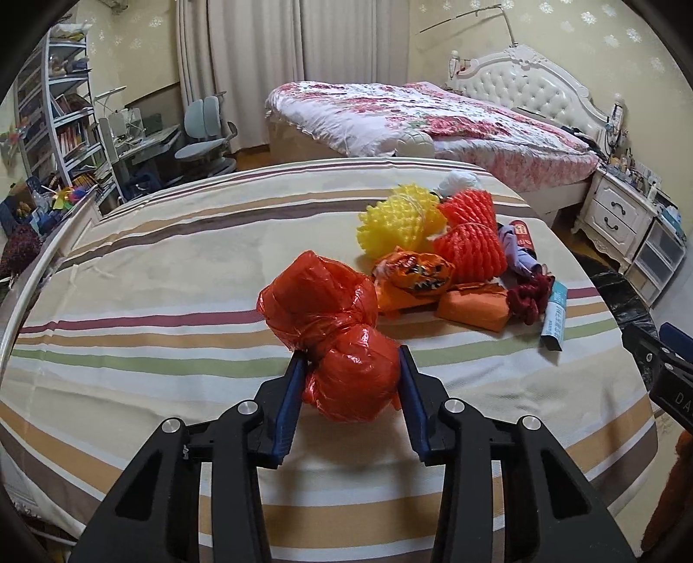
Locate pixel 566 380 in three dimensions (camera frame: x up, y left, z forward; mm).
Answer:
(-62, -150, 131)

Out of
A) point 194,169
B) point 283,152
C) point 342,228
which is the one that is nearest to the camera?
point 342,228

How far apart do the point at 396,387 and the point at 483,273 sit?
0.363 feet

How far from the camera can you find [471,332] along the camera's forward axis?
6.45 inches

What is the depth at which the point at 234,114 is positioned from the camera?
2.031 metres

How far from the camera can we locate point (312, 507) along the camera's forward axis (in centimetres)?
9.5

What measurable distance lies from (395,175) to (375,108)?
639 millimetres

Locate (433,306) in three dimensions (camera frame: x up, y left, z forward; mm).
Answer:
(-11, -59, 181)

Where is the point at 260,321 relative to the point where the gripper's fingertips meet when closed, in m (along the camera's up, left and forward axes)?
(0.014, 0.061, 0.044)

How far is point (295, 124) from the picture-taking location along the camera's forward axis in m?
1.006

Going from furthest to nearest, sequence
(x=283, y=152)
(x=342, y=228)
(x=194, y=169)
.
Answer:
1. (x=194, y=169)
2. (x=283, y=152)
3. (x=342, y=228)

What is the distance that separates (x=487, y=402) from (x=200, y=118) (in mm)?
2586

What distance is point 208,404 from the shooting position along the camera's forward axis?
0.130m

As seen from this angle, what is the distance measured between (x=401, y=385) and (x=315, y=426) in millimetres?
58

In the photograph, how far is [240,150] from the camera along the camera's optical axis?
7.717 feet

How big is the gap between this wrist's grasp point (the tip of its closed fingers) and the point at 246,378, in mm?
65

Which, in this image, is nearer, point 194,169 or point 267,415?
point 267,415

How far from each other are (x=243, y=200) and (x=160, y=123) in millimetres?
2694

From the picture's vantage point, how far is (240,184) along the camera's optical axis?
0.351 metres

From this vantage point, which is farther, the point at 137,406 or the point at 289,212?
the point at 289,212

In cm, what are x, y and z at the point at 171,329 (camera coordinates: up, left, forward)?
(-2.9, 13.7, 16.9)

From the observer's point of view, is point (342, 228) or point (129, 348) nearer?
point (129, 348)

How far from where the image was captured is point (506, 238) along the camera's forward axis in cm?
18.9

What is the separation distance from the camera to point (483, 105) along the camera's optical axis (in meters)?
1.383

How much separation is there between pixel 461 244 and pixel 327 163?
0.299 meters

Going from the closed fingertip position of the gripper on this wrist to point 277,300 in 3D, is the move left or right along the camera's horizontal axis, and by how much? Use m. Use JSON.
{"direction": "left", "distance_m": 0.030}

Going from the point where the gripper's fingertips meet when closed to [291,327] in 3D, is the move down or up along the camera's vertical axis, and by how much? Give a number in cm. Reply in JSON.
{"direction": "up", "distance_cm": 2.0}
